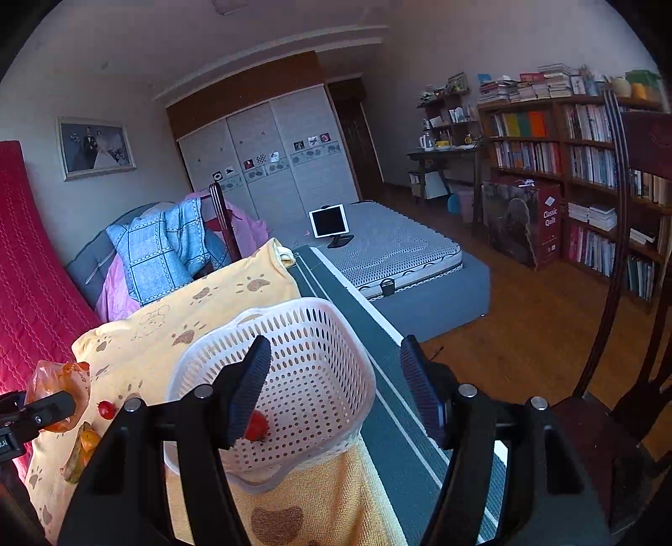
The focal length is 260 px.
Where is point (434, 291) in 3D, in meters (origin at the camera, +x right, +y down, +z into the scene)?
(0.442, 0.067, 1.062)

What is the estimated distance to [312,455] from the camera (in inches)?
4.28

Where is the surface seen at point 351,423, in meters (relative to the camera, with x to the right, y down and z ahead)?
(0.010, 0.078, 0.120)

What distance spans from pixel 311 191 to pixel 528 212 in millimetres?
2938

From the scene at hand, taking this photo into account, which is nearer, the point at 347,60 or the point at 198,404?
the point at 198,404

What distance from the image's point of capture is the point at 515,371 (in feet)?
2.610

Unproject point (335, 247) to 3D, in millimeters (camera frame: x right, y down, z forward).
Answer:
(16, -165, 1491)

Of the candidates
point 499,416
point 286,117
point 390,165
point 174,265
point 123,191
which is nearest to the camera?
point 499,416

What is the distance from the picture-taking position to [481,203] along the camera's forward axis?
1964mm

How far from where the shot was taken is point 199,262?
2.598 ft

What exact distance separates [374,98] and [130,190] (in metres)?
4.129

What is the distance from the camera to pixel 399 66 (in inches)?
102.08

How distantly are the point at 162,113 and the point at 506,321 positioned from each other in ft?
14.808

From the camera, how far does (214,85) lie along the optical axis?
2.712 metres

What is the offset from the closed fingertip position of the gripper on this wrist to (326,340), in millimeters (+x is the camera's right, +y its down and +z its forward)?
(-7, 25, 112)

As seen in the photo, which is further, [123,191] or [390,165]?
[390,165]

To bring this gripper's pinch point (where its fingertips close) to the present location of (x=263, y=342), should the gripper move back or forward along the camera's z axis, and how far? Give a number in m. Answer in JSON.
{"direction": "back", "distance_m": 0.019}

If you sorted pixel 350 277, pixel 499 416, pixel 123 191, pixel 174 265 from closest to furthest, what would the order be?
pixel 499 416, pixel 174 265, pixel 350 277, pixel 123 191

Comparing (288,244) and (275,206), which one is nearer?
(288,244)

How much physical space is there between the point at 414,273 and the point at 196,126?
12.133 ft

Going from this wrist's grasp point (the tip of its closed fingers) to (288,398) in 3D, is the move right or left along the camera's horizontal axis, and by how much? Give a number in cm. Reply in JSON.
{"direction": "left", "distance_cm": 4.3}

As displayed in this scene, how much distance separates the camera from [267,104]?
2.992 metres

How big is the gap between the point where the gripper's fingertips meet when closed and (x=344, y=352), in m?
0.081

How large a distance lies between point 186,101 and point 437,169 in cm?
371.4

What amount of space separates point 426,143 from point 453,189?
2.591ft

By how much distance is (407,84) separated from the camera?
8.745ft

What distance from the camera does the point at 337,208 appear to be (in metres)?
1.412
